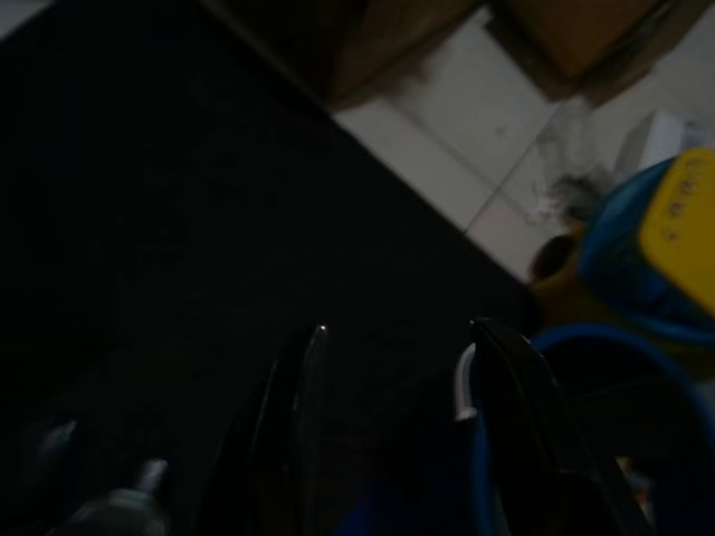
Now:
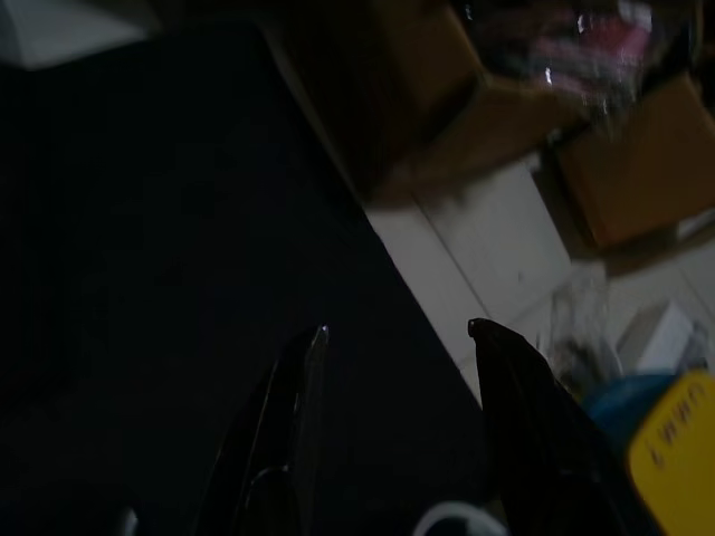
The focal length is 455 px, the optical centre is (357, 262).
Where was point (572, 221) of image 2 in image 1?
[537, 64]
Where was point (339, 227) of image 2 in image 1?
[315, 135]
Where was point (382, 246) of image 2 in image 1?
[362, 141]
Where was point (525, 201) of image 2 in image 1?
[486, 58]
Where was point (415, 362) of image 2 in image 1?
[427, 239]
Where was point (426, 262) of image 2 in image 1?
[409, 145]
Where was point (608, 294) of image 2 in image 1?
[593, 123]
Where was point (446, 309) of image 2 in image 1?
[441, 183]
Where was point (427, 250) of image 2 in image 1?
[406, 133]
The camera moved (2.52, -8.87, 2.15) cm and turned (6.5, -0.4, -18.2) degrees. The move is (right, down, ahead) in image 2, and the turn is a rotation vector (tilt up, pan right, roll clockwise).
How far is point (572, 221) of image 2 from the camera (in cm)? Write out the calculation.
In image 1: (537, 64)
Lens distortion: small
Corrected for the turn = (537, 64) rotated by (-6.5, 0.4, 18.2) degrees = (578, 185)
Parallax in y = 185 - 221 = -36 px
Pixels from centre = 185 - 262 = -77 px
Depth = (focal length · move down - pixels from centre · move ahead) / parallax = (455 · (-8.87) - (-77) · 2.15) / (-36) = (-4035.85 - (-165.55)) / (-36) = -3870.3 / (-36) = 107.5 cm
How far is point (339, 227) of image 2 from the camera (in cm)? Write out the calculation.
In image 1: (315, 135)
Lens distortion: small
Corrected for the turn = (315, 135) rotated by (-6.5, 0.4, 18.2) degrees = (352, 182)
Parallax in y = 182 - 227 = -45 px
Pixels from centre = 182 - 262 = -80 px
Depth = (focal length · move down - pixels from centre · move ahead) / parallax = (455 · (-8.87) - (-80) · 2.15) / (-45) = (-4035.85 - (-172)) / (-45) = -3863.85 / (-45) = 85.9 cm
